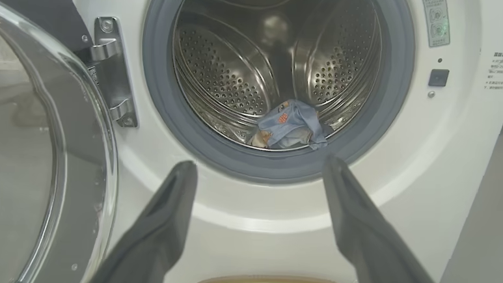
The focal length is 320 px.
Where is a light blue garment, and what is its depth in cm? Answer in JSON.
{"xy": [287, 125], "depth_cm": 53.3}
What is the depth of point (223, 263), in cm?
52.4
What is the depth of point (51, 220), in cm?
30.1
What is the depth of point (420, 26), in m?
0.388
